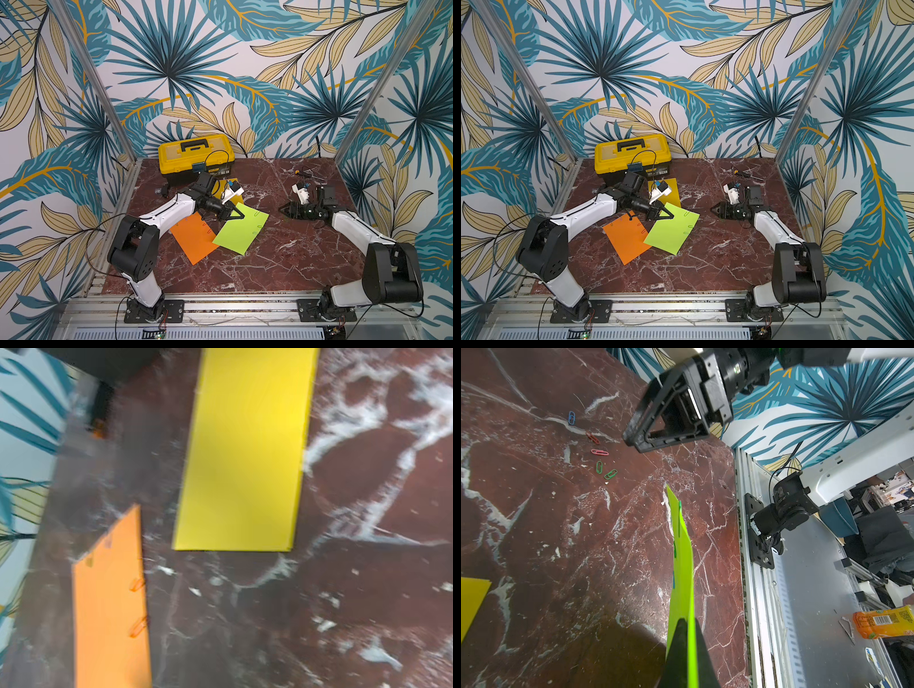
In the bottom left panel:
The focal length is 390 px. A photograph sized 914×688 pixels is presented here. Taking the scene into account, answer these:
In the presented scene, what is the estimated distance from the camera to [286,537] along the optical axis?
273 millimetres

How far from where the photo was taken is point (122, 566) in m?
0.455

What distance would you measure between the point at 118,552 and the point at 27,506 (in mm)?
403

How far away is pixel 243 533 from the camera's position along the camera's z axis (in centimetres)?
31.2

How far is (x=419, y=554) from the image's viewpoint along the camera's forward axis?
19.2 cm

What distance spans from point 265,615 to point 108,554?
0.875ft

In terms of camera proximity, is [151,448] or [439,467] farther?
[151,448]

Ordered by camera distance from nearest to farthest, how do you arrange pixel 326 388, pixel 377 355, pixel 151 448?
pixel 377 355 → pixel 326 388 → pixel 151 448

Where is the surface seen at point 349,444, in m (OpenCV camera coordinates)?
(0.082, -0.044, 0.250)

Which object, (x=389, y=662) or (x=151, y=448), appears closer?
(x=389, y=662)

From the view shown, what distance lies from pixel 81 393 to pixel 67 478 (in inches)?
5.24

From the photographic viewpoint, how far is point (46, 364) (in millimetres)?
805

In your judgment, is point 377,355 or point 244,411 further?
point 244,411

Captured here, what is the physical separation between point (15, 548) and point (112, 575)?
0.406 metres

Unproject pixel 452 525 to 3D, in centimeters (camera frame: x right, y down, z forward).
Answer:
(11.6, 0.3, 18.2)

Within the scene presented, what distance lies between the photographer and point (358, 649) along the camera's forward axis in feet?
0.677

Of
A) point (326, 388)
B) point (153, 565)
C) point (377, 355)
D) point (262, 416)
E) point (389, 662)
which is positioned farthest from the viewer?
point (153, 565)

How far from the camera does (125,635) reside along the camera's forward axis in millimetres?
416

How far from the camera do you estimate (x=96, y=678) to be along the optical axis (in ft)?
1.452

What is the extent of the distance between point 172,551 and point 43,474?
1.669ft

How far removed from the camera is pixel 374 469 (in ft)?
0.754

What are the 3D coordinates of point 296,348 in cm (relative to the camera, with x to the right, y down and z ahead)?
(5.7, -12.2, 31.6)

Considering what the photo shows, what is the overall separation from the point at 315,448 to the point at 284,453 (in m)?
0.029
